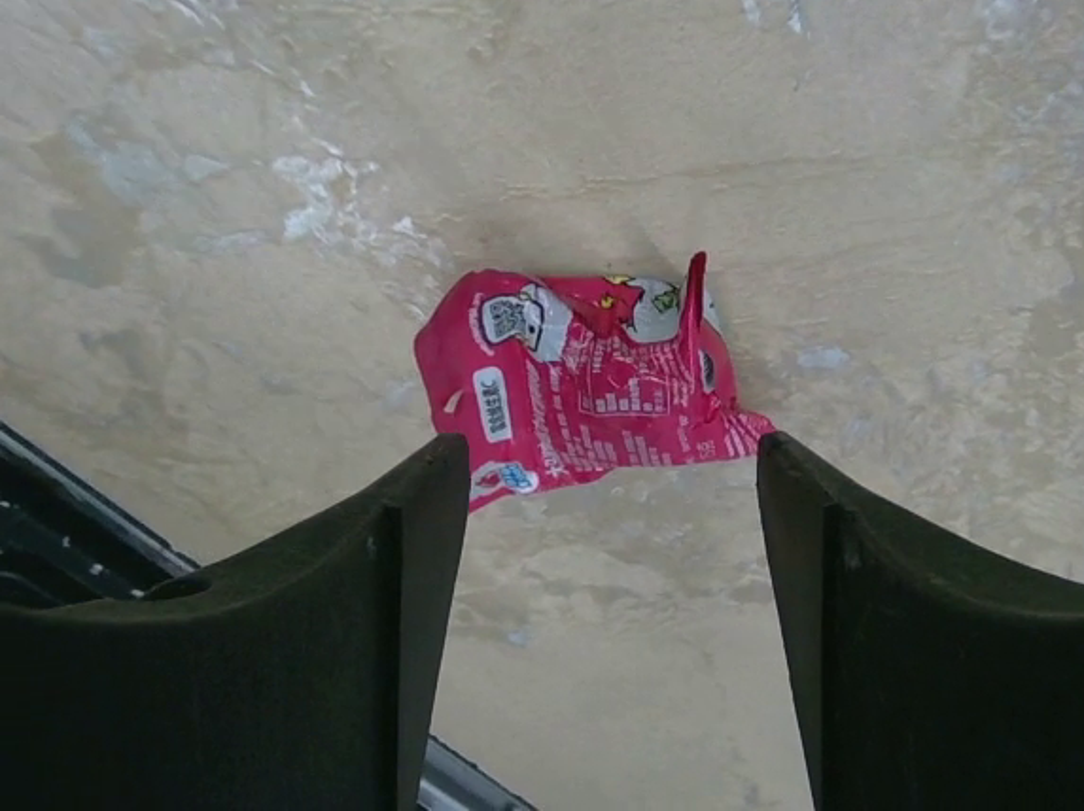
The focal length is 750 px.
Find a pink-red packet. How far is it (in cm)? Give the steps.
Pixel: (570, 380)
Edge pixels: (430, 399), (723, 341)
Span in pixels = sqrt((723 - 430)^2 + (399 - 341)^2) = 299 px
Actual span: about 7.8 cm
Distance from the camera = focal length * actual span / span in pixels = 750 * 7.8 / 299 = 19.6 cm
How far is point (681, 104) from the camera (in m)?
0.184
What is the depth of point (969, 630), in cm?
6.0
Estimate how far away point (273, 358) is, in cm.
20.9
